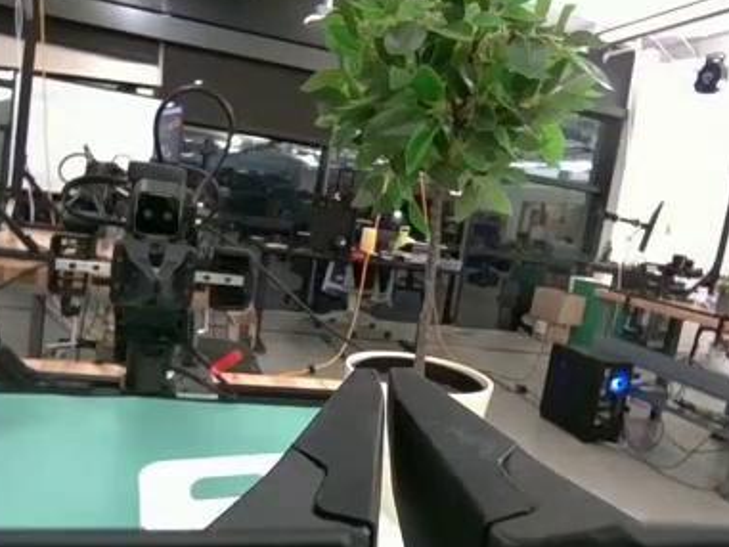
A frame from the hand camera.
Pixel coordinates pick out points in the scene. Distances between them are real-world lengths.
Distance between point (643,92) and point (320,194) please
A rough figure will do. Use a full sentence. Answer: The vector from point (643,92) to point (320,194) has a length of 9 feet.
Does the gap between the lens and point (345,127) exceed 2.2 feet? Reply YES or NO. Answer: NO
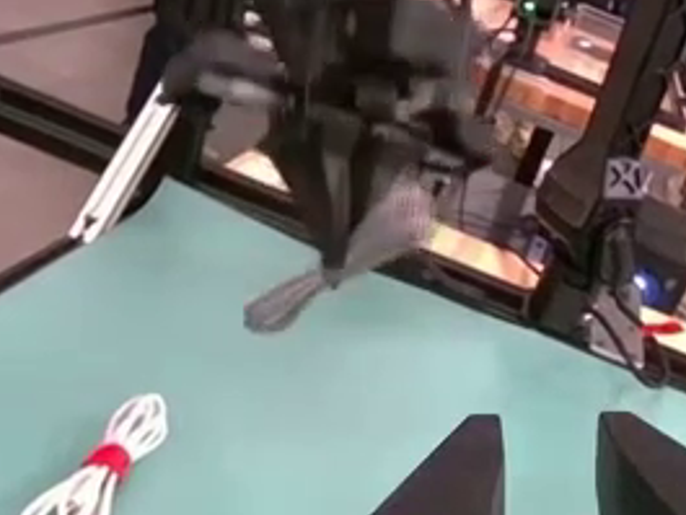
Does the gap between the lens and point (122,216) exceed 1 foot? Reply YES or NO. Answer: YES
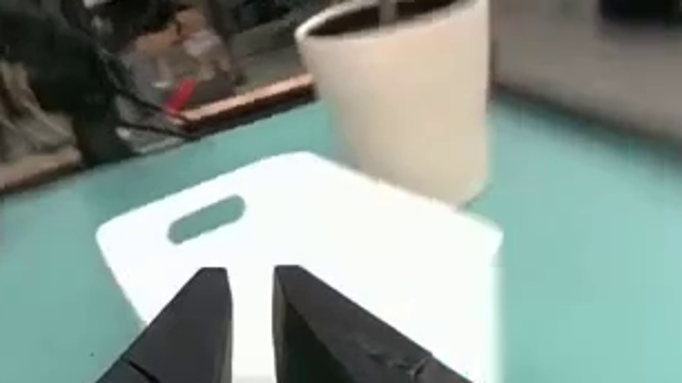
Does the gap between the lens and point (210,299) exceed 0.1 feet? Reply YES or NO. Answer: YES
